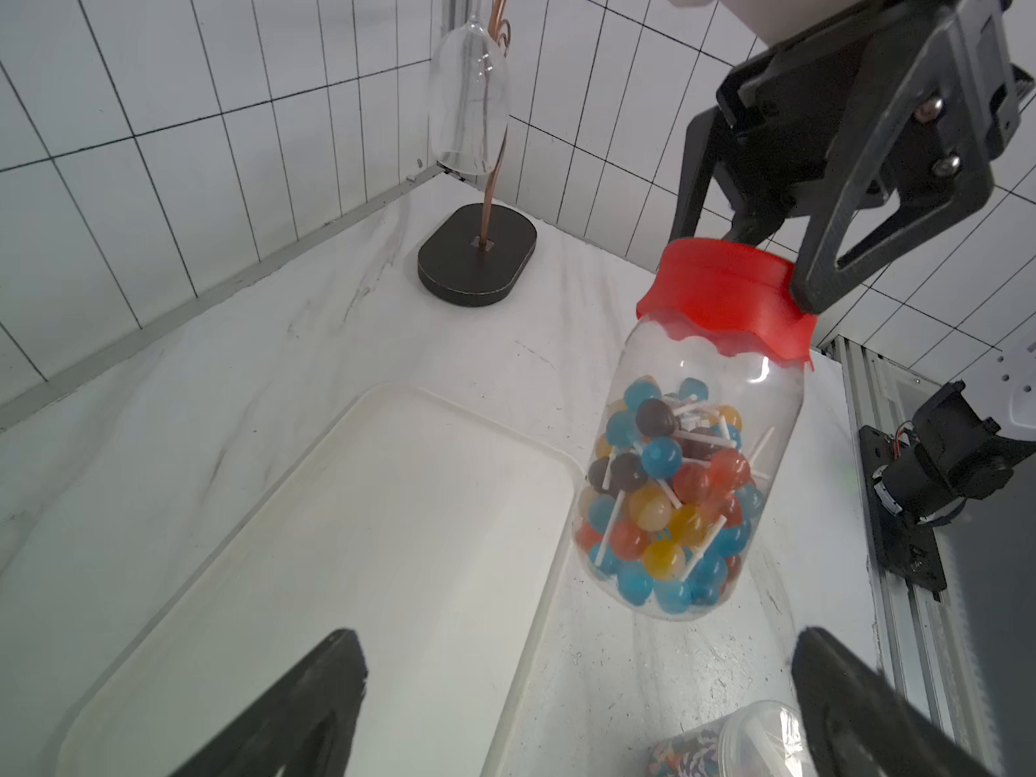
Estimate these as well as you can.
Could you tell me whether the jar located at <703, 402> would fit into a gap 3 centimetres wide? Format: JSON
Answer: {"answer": false}
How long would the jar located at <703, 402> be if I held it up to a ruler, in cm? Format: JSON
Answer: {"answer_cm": 12.8}
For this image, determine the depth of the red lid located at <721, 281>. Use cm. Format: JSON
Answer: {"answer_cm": 15.6}
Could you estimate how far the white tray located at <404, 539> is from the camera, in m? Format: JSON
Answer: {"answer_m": 0.336}
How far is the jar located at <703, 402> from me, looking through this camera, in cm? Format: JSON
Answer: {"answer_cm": 15.7}
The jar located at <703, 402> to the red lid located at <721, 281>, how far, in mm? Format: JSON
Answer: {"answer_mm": 40}
